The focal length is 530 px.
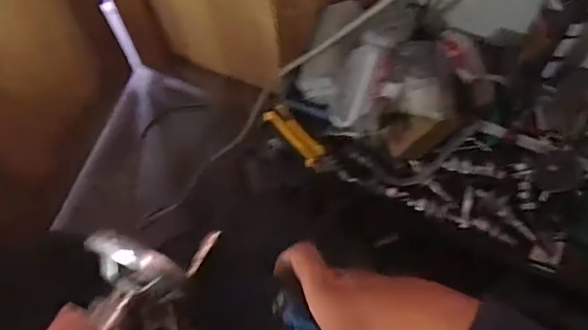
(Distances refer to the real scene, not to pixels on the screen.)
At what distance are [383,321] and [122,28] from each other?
50.00 inches

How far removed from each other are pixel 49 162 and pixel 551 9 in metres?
1.032

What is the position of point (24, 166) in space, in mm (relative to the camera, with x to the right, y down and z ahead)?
(-575, 8, 1160)

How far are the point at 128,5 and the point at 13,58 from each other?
0.323m

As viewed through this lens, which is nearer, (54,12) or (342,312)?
(342,312)

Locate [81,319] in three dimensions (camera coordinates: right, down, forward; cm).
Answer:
(-16.3, 12.0, 40.6)

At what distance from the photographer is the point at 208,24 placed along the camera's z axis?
4.143ft

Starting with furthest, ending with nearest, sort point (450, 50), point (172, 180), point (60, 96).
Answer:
point (172, 180)
point (60, 96)
point (450, 50)

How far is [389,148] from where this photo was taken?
2.329 ft

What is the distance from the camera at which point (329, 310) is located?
0.369 metres

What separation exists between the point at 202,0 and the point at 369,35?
0.552 m

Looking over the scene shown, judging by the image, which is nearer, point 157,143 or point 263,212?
point 263,212

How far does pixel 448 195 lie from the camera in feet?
2.377

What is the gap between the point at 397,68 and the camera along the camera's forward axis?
675 millimetres

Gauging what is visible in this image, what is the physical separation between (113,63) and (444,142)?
1.004 meters

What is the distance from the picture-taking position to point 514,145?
2.315 ft

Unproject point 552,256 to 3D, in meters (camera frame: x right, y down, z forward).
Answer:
(0.340, 0.121, 0.681)

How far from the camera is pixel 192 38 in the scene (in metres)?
1.325

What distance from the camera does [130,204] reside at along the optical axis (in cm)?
130.1

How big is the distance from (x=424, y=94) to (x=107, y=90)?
99.0cm

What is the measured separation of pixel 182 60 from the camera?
4.744ft

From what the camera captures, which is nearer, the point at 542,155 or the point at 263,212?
the point at 542,155

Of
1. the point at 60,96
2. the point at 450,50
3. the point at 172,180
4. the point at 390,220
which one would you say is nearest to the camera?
the point at 450,50
